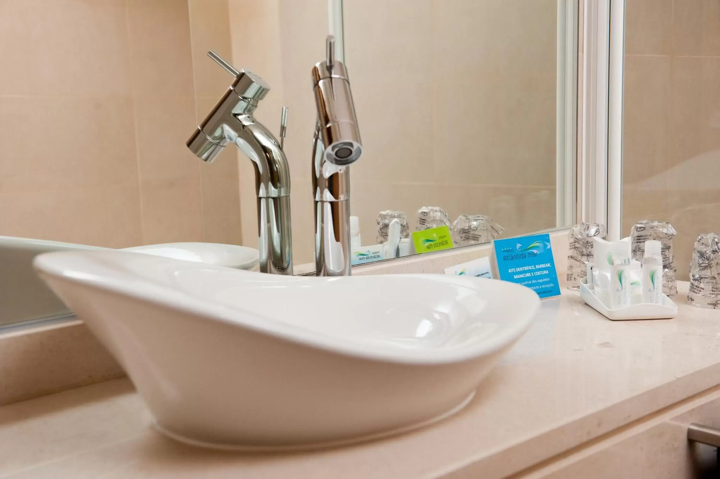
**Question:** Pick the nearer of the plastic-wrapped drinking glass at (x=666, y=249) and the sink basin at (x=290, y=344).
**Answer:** sink basin

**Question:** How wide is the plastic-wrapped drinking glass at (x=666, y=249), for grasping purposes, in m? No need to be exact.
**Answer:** 0.07

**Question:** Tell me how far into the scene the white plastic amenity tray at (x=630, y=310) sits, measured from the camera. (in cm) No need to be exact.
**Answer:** 128

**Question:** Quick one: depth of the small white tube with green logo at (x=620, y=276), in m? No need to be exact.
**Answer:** 1.29

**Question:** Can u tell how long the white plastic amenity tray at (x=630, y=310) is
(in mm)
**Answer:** 124

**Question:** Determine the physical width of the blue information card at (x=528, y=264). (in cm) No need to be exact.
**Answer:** 8

